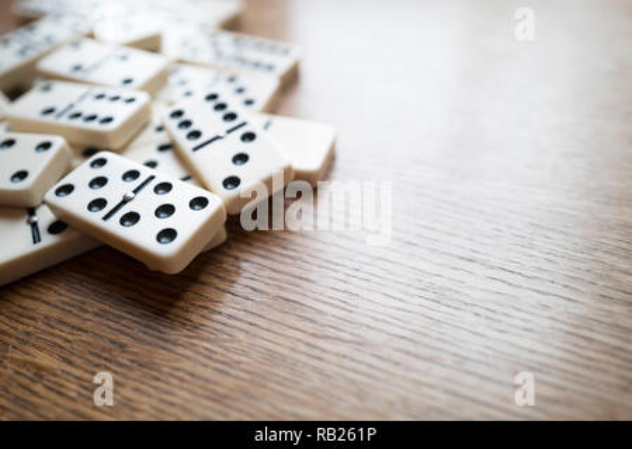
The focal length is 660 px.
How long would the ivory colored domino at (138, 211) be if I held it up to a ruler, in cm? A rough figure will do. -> 4 cm
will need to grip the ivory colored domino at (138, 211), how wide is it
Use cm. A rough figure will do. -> 2 cm
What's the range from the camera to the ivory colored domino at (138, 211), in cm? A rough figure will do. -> 17 cm
